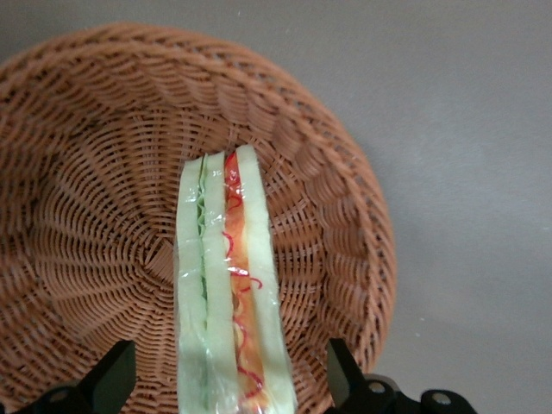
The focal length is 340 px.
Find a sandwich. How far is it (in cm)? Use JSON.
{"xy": [226, 285], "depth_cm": 16.1}
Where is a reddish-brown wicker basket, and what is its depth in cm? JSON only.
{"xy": [85, 172], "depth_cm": 22.9}
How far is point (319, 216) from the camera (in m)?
0.230
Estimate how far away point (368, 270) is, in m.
0.197
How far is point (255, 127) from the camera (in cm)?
21.1
